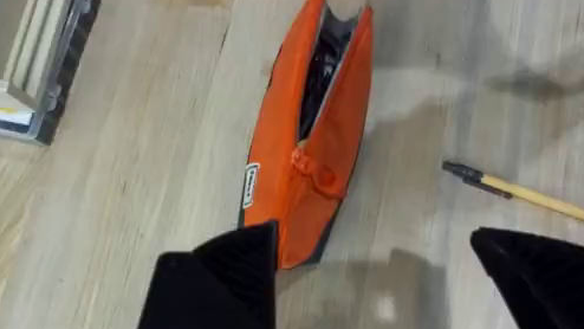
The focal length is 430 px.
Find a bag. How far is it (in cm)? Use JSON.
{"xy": [318, 136], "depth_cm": 31.2}
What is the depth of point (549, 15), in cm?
42.6
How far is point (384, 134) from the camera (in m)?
0.409
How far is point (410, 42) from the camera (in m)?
0.427
